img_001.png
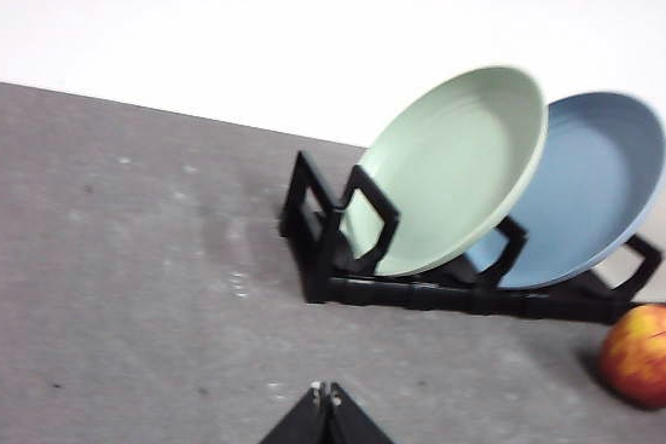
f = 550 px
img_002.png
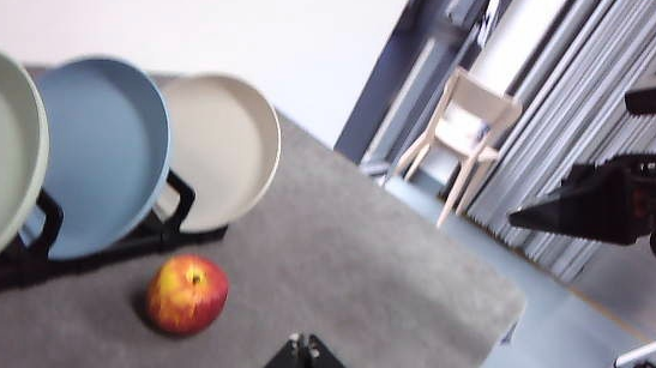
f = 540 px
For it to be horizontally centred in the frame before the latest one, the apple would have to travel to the left.
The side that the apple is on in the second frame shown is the left.
